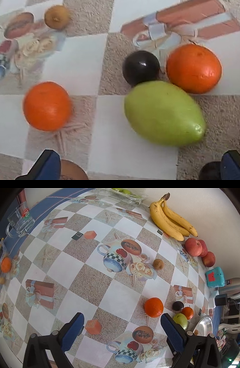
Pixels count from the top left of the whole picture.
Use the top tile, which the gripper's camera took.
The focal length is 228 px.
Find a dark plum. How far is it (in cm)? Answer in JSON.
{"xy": [140, 68], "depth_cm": 15.8}
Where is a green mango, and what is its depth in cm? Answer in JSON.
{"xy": [163, 114], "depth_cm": 12.9}
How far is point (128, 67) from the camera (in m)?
0.16
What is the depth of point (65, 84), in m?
0.20
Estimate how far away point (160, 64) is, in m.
0.17
